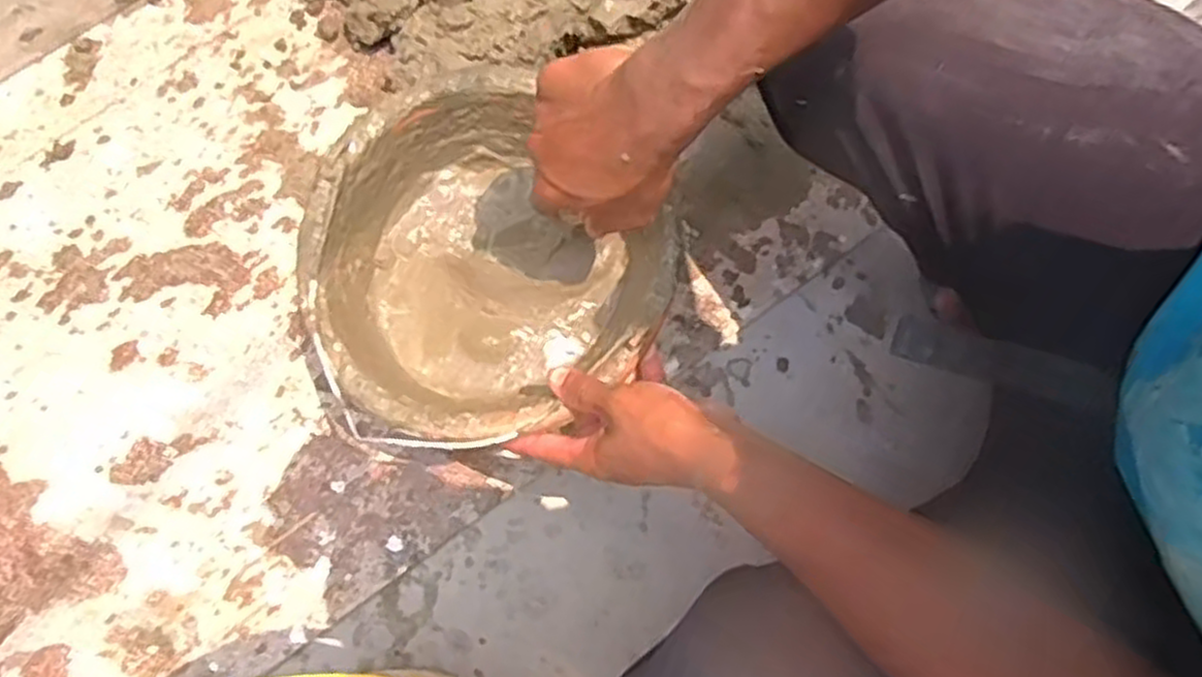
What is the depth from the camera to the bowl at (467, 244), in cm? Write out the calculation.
Opposite edges: (297, 263), (680, 263)
Physical size across the view ≈ 27.6 cm
Apparent size = 680 - 297 = 383 px
Focal length ≈ 800 px
Distance from the camera = focal length * physical size / apparent size = 800 * 27.6 / 383 = 57.7 cm
